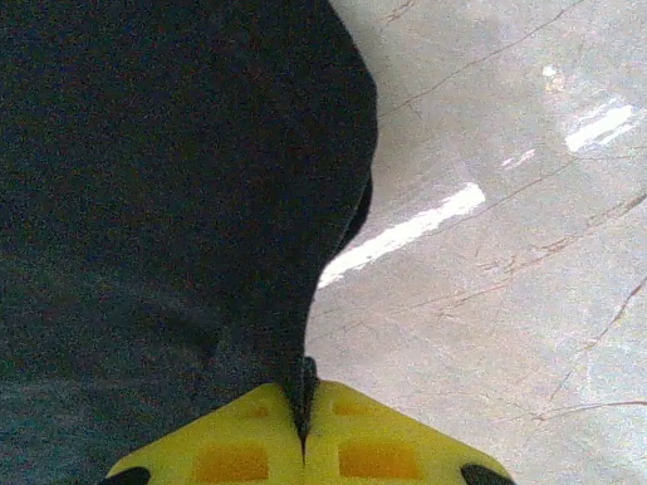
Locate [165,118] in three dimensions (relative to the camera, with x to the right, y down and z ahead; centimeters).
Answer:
(-3.6, -2.8, 10.9)

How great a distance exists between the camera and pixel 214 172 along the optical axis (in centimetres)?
11.6

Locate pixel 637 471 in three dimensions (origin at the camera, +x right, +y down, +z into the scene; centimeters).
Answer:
(9.9, 7.3, 16.4)

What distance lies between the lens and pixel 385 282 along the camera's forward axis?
0.428 feet

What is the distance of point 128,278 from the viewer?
0.437 feet

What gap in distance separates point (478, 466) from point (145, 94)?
95 millimetres

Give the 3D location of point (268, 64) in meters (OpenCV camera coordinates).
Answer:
(-0.012, -0.037, 0.102)

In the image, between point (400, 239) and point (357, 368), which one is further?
point (357, 368)

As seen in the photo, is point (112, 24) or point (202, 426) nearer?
point (202, 426)

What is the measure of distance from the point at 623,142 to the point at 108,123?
0.112m

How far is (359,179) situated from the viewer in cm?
11.1

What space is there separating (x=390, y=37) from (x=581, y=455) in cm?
14.3

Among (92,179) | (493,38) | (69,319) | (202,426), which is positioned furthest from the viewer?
(69,319)

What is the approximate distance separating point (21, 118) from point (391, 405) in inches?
5.13

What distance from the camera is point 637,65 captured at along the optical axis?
96 millimetres

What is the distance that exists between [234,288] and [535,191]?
0.078 m

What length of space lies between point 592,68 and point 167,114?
0.088 metres

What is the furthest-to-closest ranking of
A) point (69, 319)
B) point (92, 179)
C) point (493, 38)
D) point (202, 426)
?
point (69, 319) → point (92, 179) → point (493, 38) → point (202, 426)

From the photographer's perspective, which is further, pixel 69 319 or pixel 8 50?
pixel 69 319

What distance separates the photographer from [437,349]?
0.467 feet

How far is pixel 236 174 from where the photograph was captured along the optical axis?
0.381 feet

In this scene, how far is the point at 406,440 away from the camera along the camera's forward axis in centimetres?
7.1

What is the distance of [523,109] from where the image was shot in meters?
0.102
